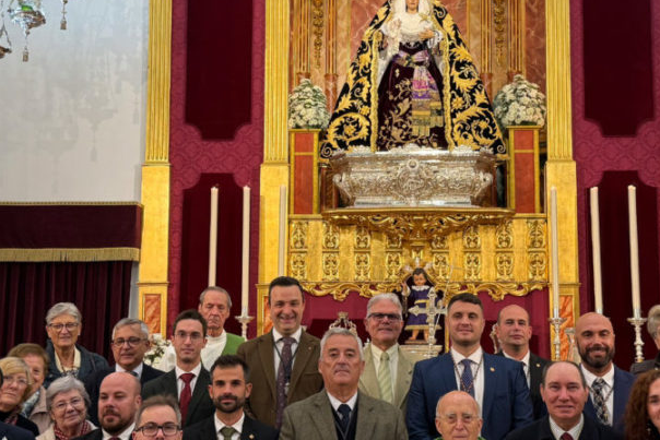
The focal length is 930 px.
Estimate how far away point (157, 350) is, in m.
5.160
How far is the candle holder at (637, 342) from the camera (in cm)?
525.0
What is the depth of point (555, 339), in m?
5.098
